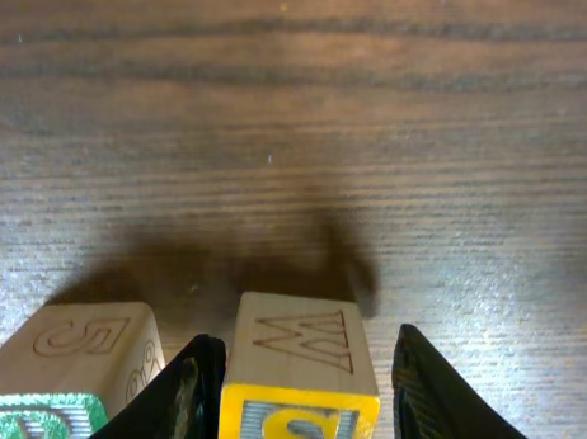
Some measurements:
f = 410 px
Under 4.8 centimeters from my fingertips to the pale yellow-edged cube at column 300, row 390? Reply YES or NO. YES
